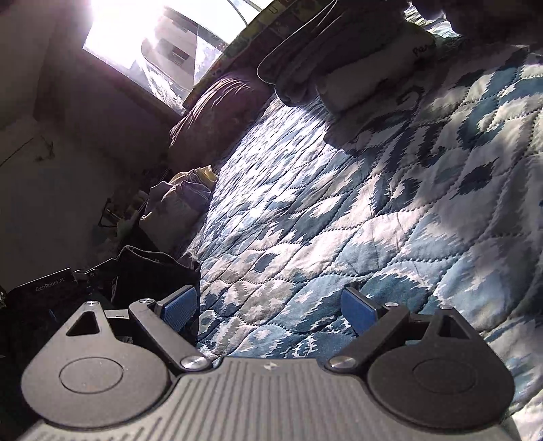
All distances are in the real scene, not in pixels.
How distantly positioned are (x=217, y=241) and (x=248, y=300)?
0.205 m

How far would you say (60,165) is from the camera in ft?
5.415

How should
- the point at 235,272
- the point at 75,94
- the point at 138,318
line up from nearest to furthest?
1. the point at 138,318
2. the point at 235,272
3. the point at 75,94

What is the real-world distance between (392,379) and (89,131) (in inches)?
105.89

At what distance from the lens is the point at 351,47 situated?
26.6 cm

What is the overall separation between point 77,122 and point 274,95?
6.684ft

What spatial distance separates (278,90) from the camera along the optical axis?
361 millimetres

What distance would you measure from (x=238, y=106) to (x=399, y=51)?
104.9 centimetres

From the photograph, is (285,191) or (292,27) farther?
(292,27)

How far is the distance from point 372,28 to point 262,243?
324 millimetres

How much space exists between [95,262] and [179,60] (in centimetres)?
153.0

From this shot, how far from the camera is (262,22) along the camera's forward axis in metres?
1.204

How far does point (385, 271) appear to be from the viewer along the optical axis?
14.8cm

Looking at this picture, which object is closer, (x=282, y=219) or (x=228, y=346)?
(x=228, y=346)

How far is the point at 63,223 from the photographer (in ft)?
4.928

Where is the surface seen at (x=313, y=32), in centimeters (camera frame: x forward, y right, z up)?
(28.5, 6.6, 28.8)

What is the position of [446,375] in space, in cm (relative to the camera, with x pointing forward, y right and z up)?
(4.2, 4.3, -3.6)

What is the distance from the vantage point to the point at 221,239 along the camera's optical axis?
431 millimetres

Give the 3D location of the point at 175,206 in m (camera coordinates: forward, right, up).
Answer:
(0.729, -0.281, 0.069)

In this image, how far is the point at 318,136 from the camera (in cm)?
35.8

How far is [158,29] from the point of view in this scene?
1289 mm

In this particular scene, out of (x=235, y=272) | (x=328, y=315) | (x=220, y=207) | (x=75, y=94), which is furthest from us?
(x=75, y=94)
